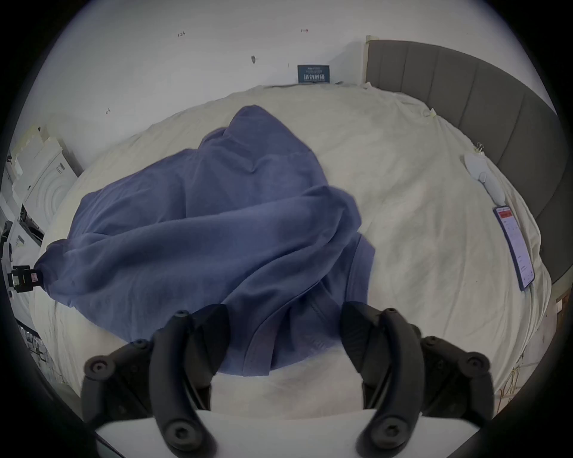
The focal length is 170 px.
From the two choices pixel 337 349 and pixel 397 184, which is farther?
pixel 397 184

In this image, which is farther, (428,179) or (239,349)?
(428,179)

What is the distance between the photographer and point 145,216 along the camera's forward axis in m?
0.228

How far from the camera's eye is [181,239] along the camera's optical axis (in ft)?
0.573

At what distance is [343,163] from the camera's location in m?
0.207

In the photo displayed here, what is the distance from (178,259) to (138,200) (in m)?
0.217

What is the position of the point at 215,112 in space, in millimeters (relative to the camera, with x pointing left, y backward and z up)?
(222, -416, 362)

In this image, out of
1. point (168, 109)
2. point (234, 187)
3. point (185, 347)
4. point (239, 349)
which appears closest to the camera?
point (185, 347)

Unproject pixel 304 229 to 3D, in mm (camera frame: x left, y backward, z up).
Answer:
(-19, -182, 0)

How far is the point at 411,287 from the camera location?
0.120 m

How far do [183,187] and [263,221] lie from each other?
0.186 metres

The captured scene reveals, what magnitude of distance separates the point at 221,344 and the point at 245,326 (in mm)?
33

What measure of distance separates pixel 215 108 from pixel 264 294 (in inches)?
24.72

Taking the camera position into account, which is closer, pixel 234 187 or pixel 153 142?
pixel 234 187

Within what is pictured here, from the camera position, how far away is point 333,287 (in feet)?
0.540

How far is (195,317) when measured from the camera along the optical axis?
9.9 centimetres

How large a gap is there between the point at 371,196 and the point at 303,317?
14.9 cm

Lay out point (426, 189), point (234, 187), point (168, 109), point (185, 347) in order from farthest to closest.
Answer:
point (168, 109), point (234, 187), point (426, 189), point (185, 347)

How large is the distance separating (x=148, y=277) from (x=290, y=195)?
0.219 m

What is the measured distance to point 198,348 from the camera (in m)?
0.080

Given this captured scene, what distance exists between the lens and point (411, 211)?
16.1cm

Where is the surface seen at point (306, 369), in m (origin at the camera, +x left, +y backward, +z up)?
(-0.018, -0.117, -0.125)

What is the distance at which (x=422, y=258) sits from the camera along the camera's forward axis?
132 millimetres
